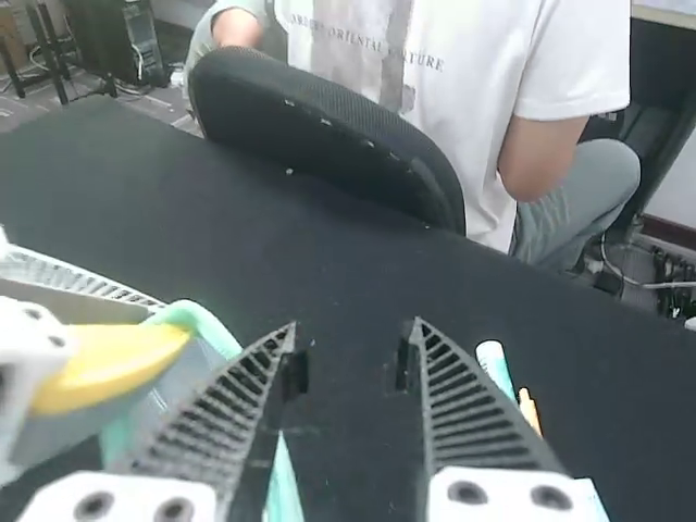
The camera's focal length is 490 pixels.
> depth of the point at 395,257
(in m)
0.471 m
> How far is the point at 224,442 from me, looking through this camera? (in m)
0.091 m
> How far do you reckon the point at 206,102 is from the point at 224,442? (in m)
0.540 m
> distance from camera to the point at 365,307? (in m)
0.427 m
